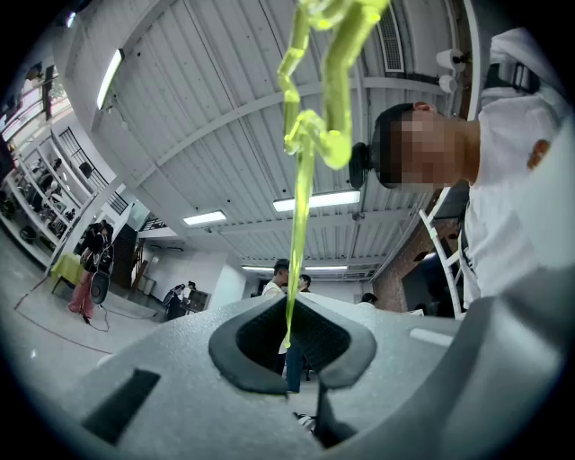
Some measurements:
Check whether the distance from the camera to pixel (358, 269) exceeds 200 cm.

Yes.

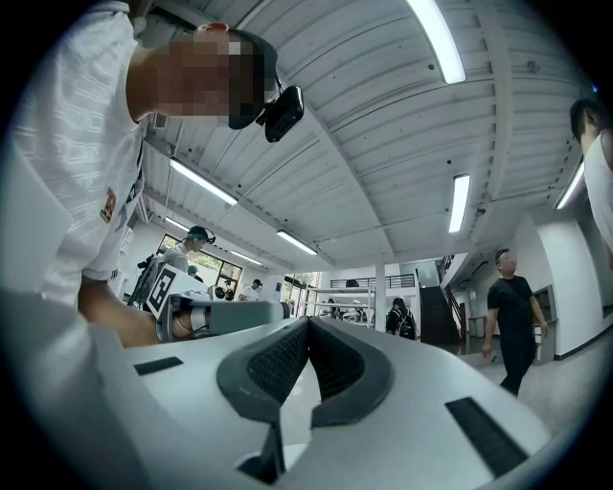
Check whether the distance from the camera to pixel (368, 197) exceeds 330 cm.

No.

